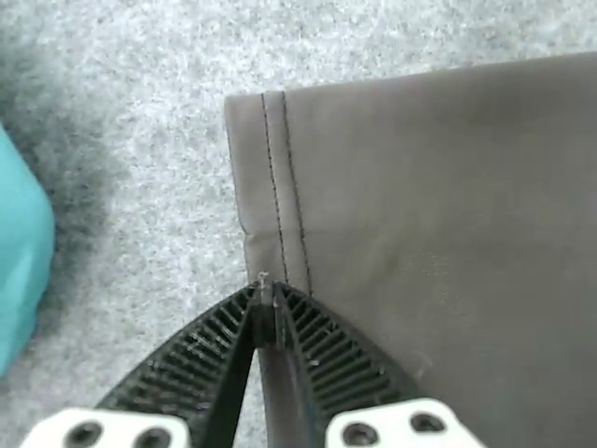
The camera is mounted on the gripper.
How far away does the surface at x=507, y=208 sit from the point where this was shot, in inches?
5.0 inches.
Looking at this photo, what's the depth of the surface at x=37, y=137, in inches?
5.6 inches.
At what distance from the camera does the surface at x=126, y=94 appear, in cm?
14.4 centimeters.
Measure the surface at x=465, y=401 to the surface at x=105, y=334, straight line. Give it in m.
0.110 meters.
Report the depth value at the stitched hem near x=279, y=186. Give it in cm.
13.1 centimeters.
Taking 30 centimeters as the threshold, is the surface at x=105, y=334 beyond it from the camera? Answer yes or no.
No.
